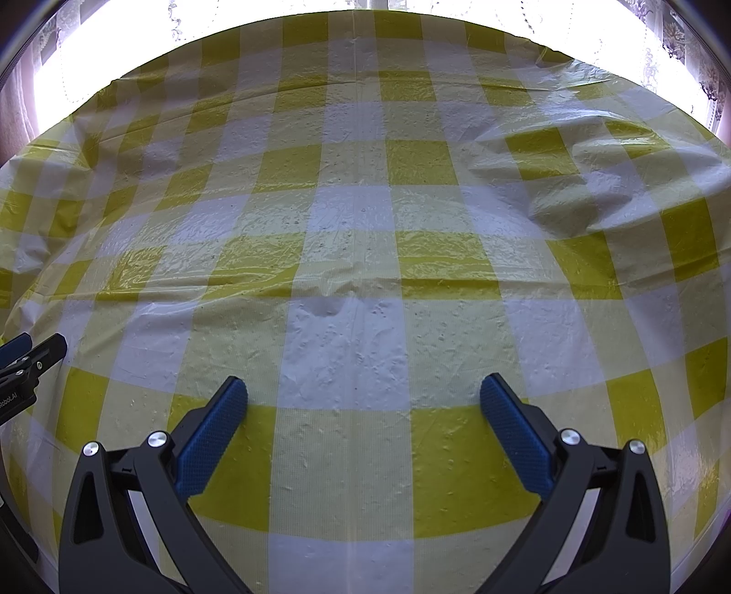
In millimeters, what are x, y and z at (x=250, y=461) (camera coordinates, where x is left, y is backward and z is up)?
(47, -96, -66)

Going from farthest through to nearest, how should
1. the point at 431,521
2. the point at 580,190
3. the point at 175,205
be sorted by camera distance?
the point at 175,205 > the point at 580,190 > the point at 431,521

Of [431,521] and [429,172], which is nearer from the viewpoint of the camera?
[431,521]

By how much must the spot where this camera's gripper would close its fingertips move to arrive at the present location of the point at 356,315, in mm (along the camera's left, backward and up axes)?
(5, -9, 30)

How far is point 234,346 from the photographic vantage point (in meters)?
0.128

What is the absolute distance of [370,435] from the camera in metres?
0.104

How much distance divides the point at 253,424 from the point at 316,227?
0.410 feet

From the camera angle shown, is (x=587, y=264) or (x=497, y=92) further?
(x=497, y=92)

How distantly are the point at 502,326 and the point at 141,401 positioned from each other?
0.637 feet

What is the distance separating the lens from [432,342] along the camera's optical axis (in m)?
0.129

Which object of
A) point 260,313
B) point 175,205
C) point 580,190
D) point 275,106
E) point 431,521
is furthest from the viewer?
point 275,106

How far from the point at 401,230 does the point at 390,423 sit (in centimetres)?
11.7

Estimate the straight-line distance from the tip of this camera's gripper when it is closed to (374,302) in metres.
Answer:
0.038

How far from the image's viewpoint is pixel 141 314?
0.455 feet

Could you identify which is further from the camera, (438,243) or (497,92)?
(497,92)

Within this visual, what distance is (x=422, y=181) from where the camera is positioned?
0.679 ft

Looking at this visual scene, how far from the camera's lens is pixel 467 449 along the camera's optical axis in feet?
0.323

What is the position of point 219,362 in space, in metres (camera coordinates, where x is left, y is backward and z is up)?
(0.070, -0.122, -0.030)

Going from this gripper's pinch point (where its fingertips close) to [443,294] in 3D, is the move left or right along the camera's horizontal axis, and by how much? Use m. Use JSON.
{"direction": "right", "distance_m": 0.040}

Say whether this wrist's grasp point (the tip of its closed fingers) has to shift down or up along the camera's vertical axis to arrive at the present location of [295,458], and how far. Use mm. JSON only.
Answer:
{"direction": "down", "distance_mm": 26}

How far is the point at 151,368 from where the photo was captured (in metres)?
0.118

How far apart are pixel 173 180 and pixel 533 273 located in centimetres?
33.7

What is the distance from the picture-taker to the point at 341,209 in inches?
7.46

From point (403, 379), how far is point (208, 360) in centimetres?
9.4

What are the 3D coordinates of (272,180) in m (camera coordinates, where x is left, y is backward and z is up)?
(0.077, -0.215, 0.102)

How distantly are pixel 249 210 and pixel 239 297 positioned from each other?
0.085 meters

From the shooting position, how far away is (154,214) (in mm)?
206
